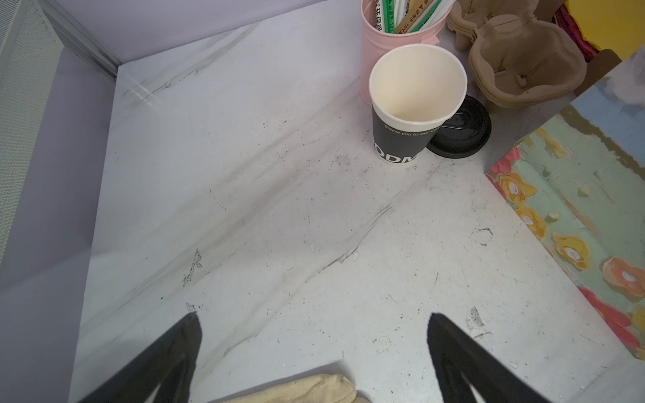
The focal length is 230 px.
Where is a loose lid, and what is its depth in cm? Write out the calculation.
Position in the image: (464, 133)
Edges: (445, 157), (485, 108)
Size in pixels = sqrt((485 - 445)**2 + (157 - 108)**2) = 63 px
True size ~ 7.8 cm
Depth = focal length * true size / size in pixels = 230 * 7.8 / 63 = 28.5 cm
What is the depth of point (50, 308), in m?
0.313
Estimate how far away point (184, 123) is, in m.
0.396
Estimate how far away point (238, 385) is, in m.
0.266
